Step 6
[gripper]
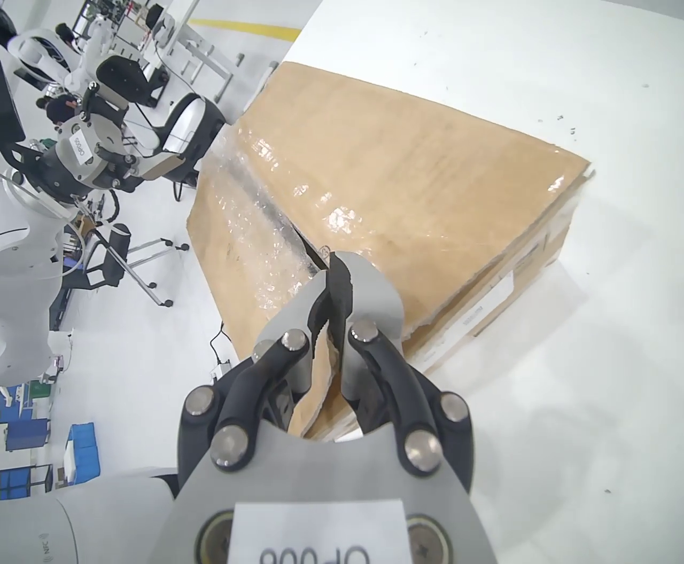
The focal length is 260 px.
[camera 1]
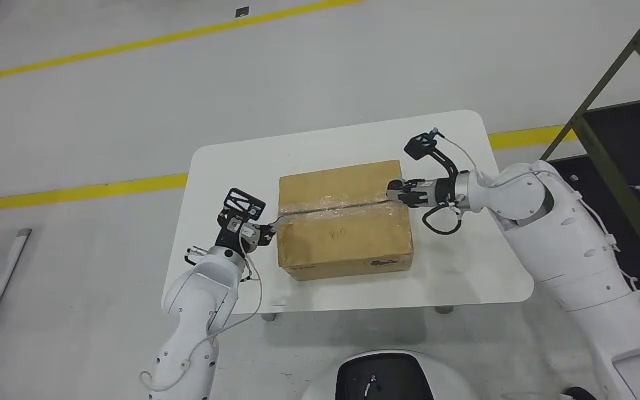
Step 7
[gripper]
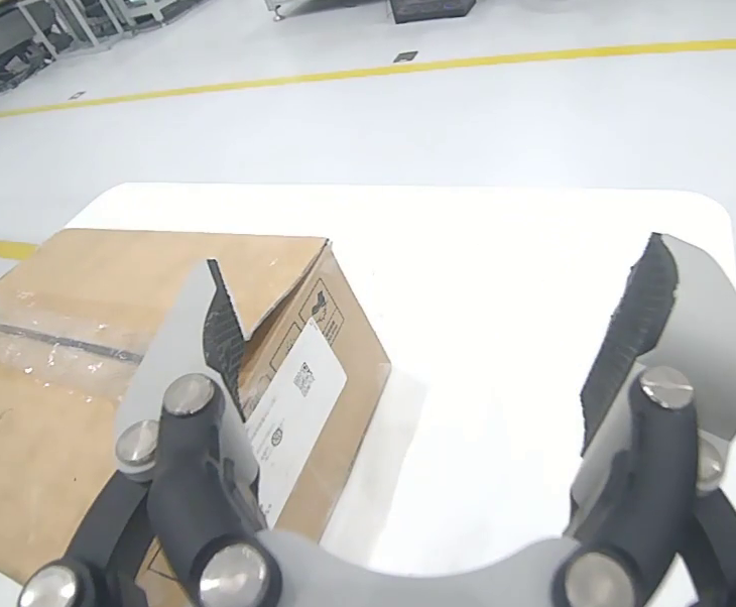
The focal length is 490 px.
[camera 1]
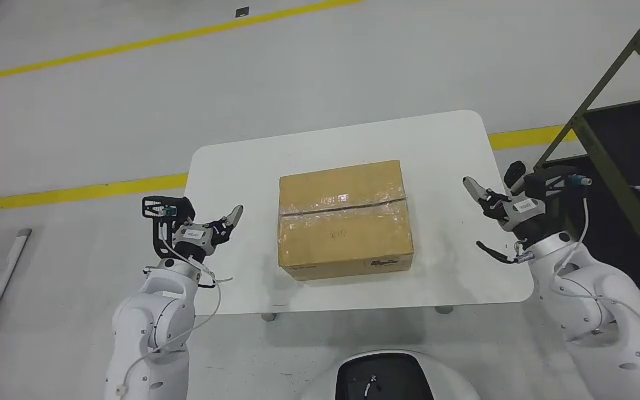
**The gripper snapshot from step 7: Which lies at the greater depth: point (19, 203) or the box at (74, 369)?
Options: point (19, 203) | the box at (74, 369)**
point (19, 203)

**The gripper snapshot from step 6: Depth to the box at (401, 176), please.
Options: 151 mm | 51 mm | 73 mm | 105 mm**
151 mm

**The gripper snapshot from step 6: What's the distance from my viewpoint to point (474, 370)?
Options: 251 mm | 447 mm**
251 mm

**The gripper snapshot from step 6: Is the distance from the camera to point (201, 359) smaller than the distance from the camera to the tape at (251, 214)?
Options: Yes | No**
No

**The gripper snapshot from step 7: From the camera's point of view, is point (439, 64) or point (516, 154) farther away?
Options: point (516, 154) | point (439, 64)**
point (439, 64)

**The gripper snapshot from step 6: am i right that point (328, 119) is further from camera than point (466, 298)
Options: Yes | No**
Yes

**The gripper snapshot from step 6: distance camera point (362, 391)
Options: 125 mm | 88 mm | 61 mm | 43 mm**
88 mm

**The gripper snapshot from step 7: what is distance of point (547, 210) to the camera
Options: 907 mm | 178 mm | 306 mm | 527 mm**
527 mm

